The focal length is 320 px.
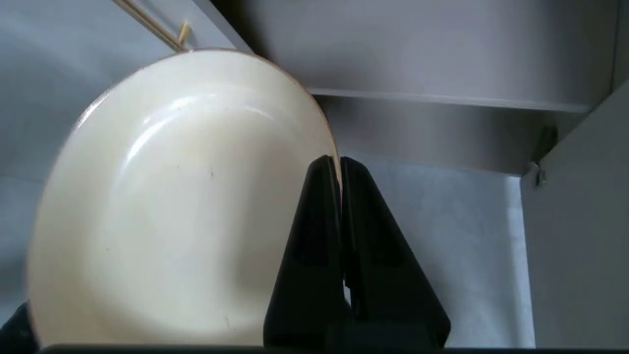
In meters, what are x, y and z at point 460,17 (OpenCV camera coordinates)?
(0.189, -0.202, 0.406)

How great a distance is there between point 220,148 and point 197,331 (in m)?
0.08

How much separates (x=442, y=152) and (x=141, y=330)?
597mm

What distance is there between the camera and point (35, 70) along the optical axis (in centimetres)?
50.2

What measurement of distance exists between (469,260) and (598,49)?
481 millimetres

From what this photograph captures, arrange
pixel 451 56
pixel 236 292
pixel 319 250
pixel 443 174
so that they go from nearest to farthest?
pixel 319 250
pixel 236 292
pixel 451 56
pixel 443 174

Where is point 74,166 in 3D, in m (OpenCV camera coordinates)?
(-0.109, -0.004, 0.146)

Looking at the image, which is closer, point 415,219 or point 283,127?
point 283,127

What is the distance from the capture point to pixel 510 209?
67.9cm

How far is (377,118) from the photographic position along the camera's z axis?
0.68 metres

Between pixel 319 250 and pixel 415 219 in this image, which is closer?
pixel 319 250

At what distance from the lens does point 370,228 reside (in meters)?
0.09

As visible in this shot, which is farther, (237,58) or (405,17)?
(405,17)

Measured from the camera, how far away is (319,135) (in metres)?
0.12

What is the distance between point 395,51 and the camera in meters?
0.43

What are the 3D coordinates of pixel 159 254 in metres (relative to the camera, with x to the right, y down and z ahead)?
(-0.071, 0.037, 0.148)

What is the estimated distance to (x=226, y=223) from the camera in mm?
145

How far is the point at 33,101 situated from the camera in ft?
1.74

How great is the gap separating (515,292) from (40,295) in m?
0.77

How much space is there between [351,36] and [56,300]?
44.0 cm

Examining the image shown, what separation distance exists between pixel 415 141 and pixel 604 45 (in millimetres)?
331

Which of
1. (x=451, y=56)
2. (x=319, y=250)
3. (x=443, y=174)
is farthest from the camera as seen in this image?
(x=443, y=174)

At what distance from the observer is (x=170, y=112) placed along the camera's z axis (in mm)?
157
